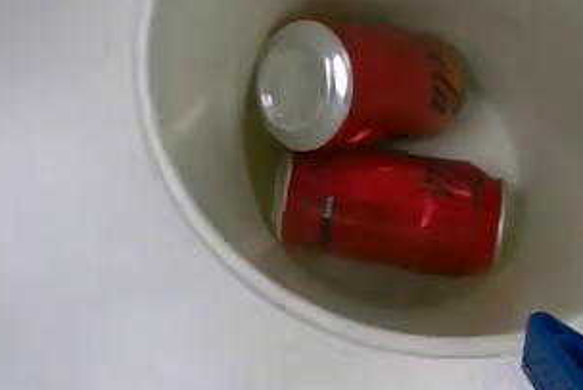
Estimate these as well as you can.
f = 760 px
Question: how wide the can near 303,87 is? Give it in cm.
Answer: 6.5

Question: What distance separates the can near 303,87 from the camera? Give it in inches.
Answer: 14.8

